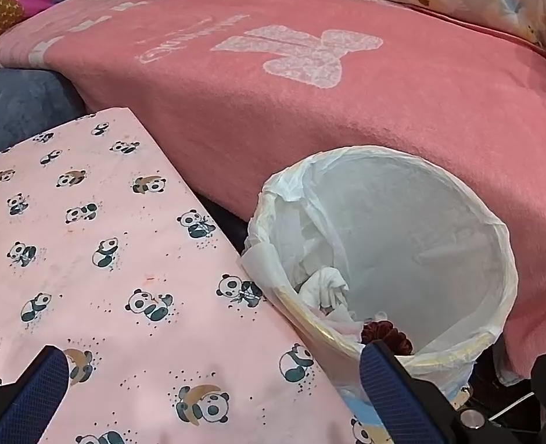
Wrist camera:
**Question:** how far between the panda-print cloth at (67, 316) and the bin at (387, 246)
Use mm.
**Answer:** 373 millimeters

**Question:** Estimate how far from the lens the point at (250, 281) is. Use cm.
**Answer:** 27.1 centimeters

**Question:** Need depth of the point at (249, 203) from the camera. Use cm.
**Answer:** 53.2 centimeters

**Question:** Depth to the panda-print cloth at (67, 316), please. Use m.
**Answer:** 0.238 meters

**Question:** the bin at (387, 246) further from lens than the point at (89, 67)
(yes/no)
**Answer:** No

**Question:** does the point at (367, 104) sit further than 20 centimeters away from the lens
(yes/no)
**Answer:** Yes

